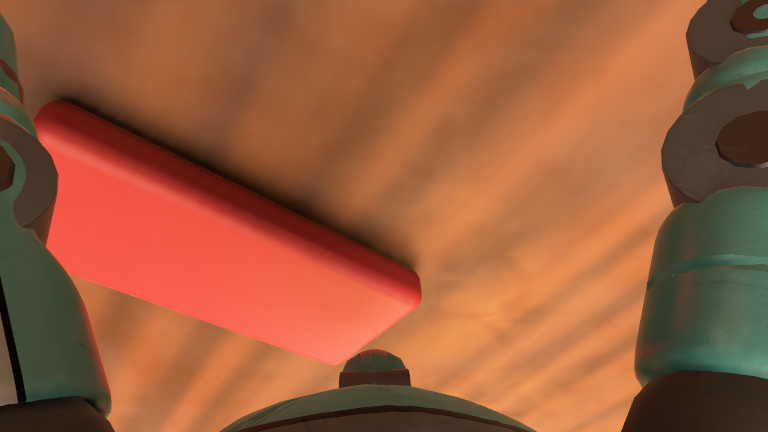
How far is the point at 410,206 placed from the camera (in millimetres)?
197

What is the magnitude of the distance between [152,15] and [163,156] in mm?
42

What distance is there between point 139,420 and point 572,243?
24.4 centimetres

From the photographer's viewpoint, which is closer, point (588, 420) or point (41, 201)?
point (41, 201)

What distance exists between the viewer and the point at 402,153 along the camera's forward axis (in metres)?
0.18

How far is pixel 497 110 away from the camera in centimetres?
17.0

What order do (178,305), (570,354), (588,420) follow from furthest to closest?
(588,420)
(570,354)
(178,305)

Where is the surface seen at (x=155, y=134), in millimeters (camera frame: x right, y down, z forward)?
(-69, -25, 170)

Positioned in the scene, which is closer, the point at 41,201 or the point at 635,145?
the point at 41,201

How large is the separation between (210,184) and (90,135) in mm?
35

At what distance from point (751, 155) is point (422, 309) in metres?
0.18

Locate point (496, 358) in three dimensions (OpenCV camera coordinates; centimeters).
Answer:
(5.5, 7.0, 27.4)

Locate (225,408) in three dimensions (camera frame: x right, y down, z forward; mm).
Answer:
(-84, 102, 298)

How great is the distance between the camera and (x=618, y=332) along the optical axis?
0.26m

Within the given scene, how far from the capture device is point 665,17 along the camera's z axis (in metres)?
0.15

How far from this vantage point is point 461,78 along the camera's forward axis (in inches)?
6.34

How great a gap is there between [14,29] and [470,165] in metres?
0.13

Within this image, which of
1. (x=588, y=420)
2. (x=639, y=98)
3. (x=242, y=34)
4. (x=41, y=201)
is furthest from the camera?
(x=588, y=420)

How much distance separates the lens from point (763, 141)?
0.229 feet

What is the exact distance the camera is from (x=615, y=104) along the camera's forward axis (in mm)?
170

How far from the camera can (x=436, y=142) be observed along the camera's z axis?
0.18m

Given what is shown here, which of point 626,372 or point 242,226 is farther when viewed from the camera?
point 626,372

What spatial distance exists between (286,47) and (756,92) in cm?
11.2
